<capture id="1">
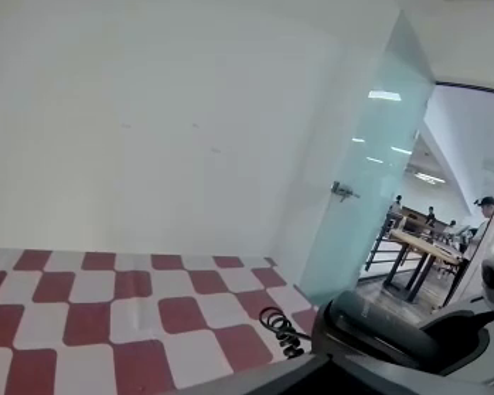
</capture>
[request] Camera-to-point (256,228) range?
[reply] 1.23 m
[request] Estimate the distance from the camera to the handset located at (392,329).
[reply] 0.09 m
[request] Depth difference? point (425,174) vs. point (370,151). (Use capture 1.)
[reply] 1.31 m
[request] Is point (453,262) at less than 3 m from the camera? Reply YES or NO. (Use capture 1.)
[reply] YES
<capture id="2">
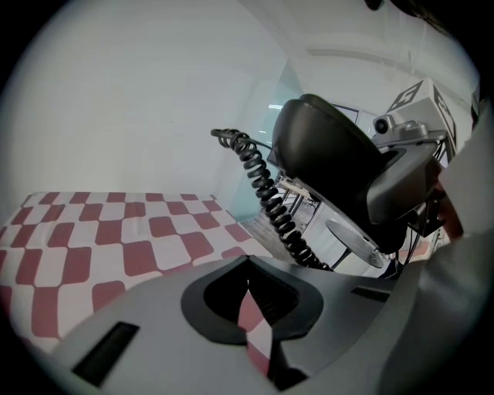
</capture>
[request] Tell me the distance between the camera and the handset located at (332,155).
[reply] 0.07 m
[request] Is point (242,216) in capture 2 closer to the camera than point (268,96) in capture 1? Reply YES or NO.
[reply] NO
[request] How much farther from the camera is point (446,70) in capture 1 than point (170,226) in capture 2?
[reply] 1.05 m
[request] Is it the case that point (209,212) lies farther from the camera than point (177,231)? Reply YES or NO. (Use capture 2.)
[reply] YES
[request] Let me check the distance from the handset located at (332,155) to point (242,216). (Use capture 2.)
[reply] 1.85 m
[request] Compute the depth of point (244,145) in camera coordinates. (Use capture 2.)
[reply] 0.10 m
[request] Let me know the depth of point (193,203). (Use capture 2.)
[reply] 0.43 m
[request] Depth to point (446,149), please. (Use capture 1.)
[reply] 2.13 m
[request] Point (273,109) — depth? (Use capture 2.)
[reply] 1.17 m
